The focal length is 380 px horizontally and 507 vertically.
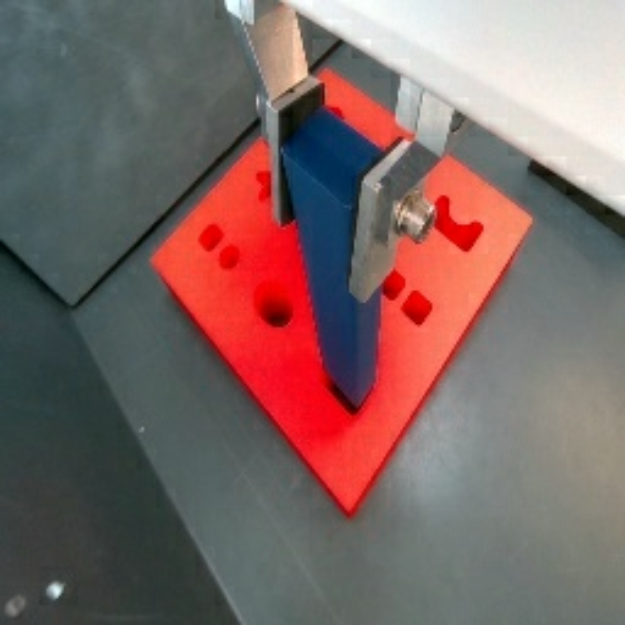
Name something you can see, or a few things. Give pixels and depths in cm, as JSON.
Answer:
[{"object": "red block", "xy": [413, 382], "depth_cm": 27.1}, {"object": "bar", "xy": [330, 284], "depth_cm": 16.9}]

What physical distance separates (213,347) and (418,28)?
30.5 centimetres

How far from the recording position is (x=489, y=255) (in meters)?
0.298

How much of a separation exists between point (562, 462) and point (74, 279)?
44.6cm

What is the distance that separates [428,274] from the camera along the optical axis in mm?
298

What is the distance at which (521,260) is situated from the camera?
0.349 meters

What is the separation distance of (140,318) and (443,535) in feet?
0.989

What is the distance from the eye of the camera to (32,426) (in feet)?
0.813

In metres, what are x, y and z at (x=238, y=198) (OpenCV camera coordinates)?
(-0.060, -0.079, 0.344)

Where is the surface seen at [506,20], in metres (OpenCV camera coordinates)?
(0.034, -0.037, 0.064)

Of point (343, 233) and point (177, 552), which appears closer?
point (343, 233)

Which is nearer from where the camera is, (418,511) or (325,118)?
(325,118)

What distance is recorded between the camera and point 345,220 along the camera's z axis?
12.8cm

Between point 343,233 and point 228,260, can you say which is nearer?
point 343,233

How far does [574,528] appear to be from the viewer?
10.73 inches

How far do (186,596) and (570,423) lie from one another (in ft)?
0.986

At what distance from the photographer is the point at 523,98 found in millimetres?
64

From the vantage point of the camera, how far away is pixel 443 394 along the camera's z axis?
12.42 inches
